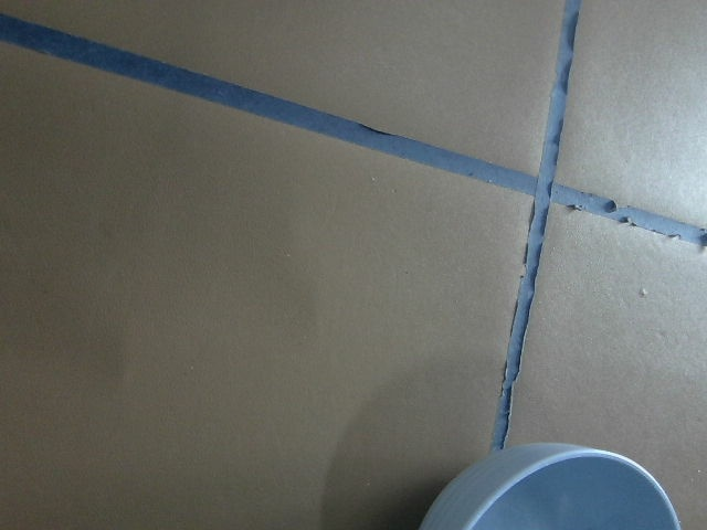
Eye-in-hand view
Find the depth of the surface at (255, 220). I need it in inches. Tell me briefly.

It's roughly 8.6 inches from the lens.

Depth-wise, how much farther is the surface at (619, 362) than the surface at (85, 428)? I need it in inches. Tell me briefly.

About 3.5 inches.

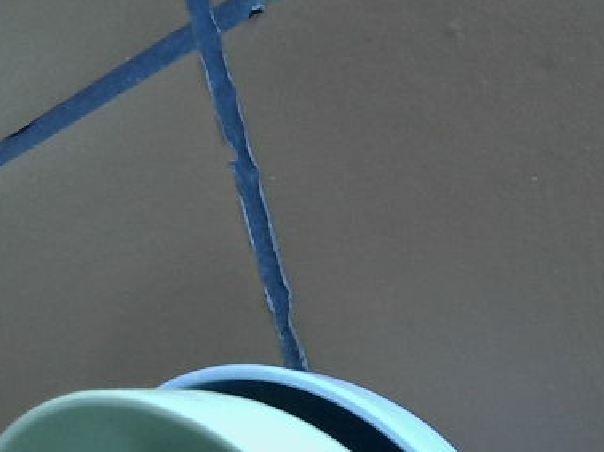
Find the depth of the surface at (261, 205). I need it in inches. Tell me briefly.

It's roughly 9.6 inches from the lens.

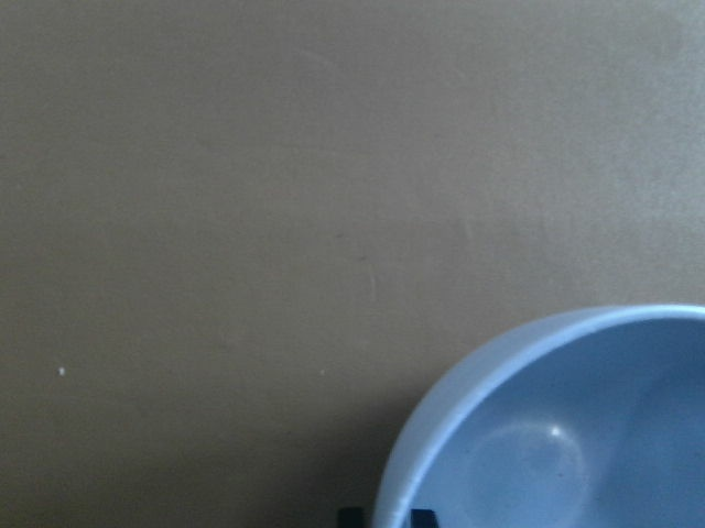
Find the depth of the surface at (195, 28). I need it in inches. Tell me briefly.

It's roughly 6.3 inches from the lens.

